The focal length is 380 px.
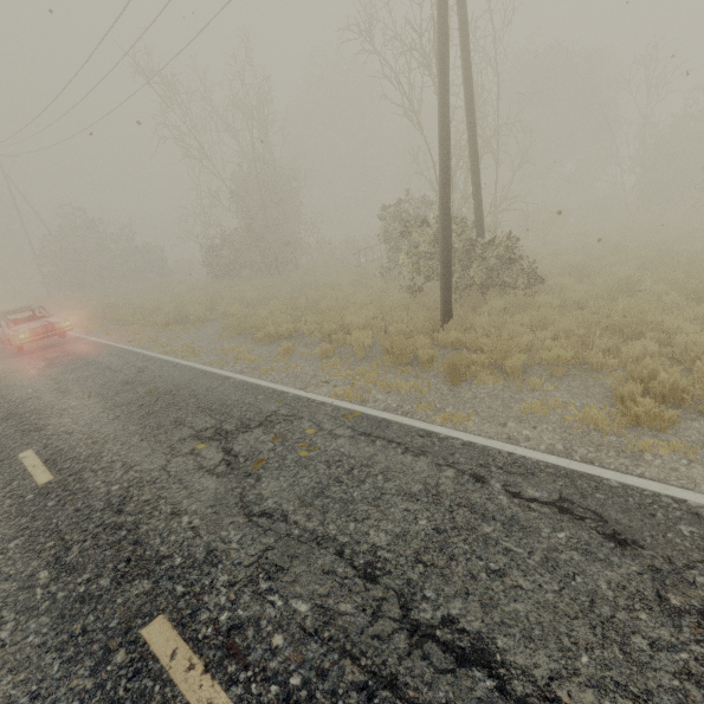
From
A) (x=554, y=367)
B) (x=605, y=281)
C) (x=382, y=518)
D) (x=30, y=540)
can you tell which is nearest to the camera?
(x=382, y=518)

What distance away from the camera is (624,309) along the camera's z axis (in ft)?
24.9

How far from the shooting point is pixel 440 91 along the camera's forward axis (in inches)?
320

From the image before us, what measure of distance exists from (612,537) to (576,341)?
16.4ft

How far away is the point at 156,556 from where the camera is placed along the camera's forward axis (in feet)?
12.0

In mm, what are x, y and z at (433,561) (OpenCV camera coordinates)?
(690, 1768, 3125)

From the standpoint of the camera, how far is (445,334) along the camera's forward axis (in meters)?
8.56

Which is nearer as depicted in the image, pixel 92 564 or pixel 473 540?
pixel 473 540

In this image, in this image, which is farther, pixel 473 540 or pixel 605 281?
pixel 605 281

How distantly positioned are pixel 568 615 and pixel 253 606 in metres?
2.34

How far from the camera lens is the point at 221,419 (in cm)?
632

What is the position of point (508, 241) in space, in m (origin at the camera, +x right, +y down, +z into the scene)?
(4.45, -3.11, 10.77)

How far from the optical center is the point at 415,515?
3652 millimetres

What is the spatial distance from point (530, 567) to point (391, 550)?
3.72ft

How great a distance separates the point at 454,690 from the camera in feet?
7.37

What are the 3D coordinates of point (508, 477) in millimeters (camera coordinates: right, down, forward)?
(1679, 1352, 3991)

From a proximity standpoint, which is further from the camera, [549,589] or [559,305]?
[559,305]

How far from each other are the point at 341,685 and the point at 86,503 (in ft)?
12.9

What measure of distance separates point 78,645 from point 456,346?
7.36 meters

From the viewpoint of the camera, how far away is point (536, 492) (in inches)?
146

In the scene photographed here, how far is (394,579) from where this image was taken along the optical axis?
3.02 m

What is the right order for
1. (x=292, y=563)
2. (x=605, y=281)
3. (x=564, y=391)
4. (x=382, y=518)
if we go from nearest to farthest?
(x=292, y=563), (x=382, y=518), (x=564, y=391), (x=605, y=281)
